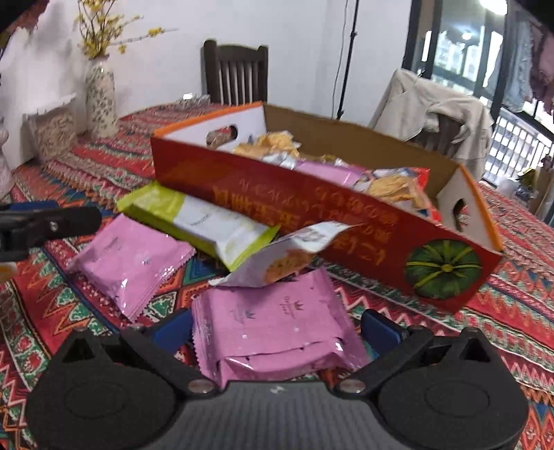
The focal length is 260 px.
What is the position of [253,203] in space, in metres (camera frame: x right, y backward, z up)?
(-0.019, -0.204, 0.037)

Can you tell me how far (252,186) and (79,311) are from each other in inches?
6.43

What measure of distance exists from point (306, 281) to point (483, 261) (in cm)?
12.5

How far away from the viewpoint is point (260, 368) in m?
0.114

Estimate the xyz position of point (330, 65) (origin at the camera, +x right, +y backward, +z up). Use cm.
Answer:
(37.2, -145.0, 130.0)

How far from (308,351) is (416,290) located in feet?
0.354

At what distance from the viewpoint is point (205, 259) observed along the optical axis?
7.67 inches

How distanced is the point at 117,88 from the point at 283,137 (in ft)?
1.779

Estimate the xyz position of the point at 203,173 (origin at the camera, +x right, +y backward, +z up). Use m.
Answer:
(-0.064, -0.210, 0.066)

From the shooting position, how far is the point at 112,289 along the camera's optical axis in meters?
0.143

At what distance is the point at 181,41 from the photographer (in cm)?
57.3

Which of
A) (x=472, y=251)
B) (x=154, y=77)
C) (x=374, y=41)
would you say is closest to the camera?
(x=472, y=251)

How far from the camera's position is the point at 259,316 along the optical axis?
0.140 metres

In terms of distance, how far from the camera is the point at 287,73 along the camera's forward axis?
120.4 centimetres

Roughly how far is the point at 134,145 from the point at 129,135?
8.4 centimetres

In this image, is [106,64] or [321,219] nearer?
[321,219]

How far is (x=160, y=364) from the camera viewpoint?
6.3 centimetres

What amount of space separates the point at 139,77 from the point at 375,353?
81.3 centimetres

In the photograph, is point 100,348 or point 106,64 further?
point 106,64

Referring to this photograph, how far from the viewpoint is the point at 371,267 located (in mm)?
187

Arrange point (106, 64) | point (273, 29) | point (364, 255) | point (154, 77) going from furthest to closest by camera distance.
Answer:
1. point (273, 29)
2. point (154, 77)
3. point (106, 64)
4. point (364, 255)

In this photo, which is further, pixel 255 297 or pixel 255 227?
pixel 255 227

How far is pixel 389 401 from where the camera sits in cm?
4.7
